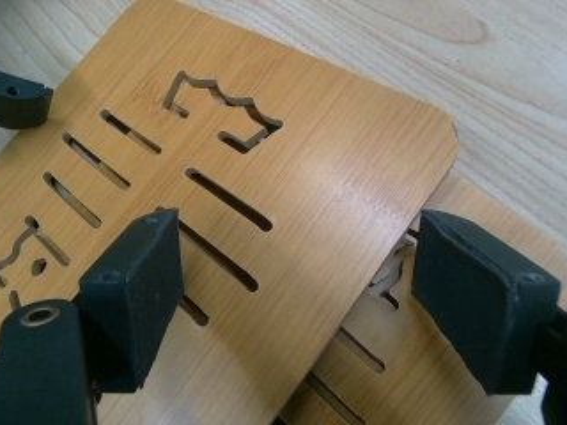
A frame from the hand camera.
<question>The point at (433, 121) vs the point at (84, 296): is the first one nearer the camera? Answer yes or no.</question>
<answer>no</answer>
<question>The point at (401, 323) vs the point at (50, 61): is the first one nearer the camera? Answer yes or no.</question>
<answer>yes</answer>
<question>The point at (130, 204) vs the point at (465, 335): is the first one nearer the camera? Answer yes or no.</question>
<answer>no</answer>
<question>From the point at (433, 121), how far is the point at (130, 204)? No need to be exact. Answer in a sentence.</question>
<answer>They're about 8 cm apart.</answer>
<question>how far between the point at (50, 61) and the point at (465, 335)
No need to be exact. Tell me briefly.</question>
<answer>About 18 cm, straight-line.</answer>
